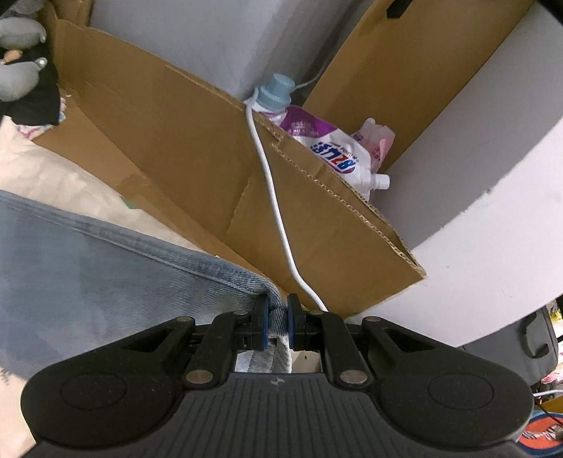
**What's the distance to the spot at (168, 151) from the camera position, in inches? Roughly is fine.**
approximately 15 in

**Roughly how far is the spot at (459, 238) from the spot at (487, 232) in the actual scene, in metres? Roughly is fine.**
approximately 0.04 m

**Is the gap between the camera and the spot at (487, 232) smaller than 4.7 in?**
no

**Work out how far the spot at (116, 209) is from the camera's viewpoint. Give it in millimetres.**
approximately 370 mm

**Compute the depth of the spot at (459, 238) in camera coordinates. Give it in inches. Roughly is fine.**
approximately 10 in

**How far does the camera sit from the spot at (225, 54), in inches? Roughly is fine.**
approximately 12 in

